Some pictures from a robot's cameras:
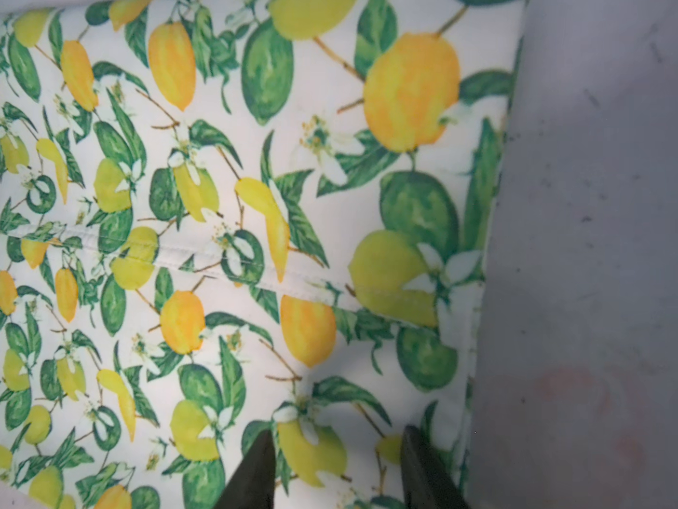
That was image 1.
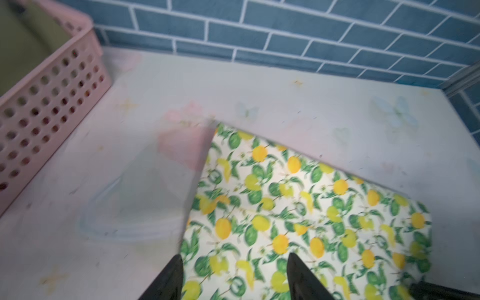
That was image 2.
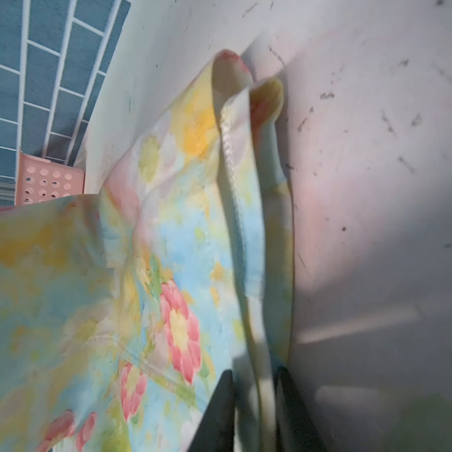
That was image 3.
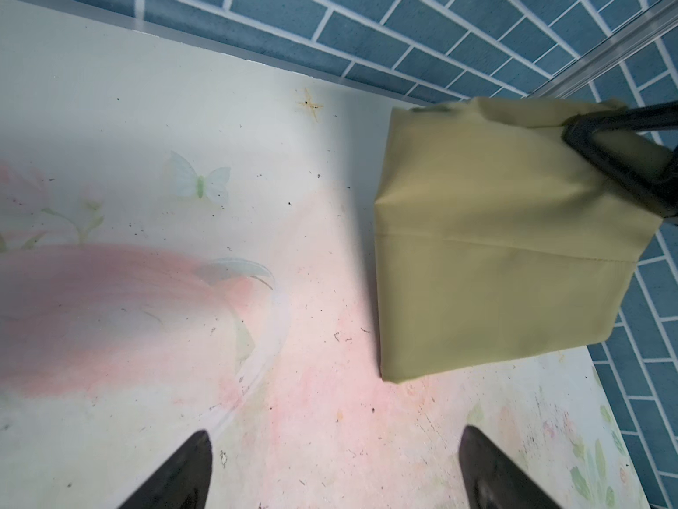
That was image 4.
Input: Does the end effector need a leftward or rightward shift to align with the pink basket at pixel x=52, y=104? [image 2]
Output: left
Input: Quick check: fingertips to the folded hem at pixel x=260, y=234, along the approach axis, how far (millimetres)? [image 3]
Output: Approximately 14 millimetres.
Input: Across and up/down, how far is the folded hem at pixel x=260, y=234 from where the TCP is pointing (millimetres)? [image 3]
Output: 4 millimetres to the right and 50 millimetres up to line up with the folded hem at pixel x=260, y=234.
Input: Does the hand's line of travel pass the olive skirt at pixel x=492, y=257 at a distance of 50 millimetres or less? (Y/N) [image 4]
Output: N
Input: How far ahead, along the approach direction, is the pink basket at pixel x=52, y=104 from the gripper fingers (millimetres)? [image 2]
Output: About 142 millimetres, forward only.
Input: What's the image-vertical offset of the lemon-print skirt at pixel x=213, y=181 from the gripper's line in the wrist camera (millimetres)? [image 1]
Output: The lemon-print skirt at pixel x=213, y=181 is 59 millimetres up.
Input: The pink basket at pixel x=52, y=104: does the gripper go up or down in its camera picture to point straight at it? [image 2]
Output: It's up.
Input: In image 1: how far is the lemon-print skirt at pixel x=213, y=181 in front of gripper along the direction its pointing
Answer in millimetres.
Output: Around 49 millimetres forward.
